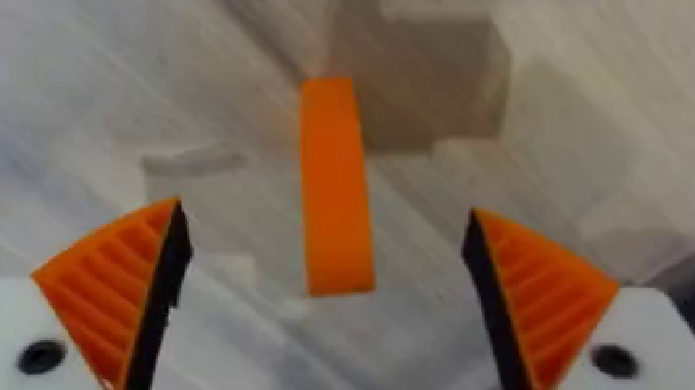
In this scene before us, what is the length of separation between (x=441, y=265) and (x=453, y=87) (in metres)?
0.082

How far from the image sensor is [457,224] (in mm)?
267

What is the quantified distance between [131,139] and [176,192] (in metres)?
0.029

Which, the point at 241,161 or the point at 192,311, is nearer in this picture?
the point at 241,161

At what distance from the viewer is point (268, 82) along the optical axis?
0.236m

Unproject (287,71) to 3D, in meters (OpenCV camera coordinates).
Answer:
(-0.024, -0.049, 0.235)

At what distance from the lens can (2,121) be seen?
234 mm

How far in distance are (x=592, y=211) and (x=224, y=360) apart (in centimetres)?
18.6

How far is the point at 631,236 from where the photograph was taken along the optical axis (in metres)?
0.275

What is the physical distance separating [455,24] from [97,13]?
0.137 meters

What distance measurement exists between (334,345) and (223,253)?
73mm

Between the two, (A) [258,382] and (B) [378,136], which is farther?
(A) [258,382]

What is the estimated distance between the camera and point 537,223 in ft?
0.884

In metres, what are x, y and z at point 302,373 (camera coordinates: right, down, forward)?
(-0.023, 0.090, 0.294)

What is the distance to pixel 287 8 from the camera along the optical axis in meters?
0.226

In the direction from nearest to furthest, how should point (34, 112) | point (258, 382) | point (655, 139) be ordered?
point (34, 112) → point (655, 139) → point (258, 382)

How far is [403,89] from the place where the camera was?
0.791ft

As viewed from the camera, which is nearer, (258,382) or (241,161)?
(241,161)

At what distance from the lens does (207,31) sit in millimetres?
227

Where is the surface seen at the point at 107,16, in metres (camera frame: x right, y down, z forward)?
(-0.091, -0.068, 0.222)

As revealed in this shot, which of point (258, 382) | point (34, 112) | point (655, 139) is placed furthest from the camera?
point (258, 382)

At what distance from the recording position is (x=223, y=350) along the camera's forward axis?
286 mm
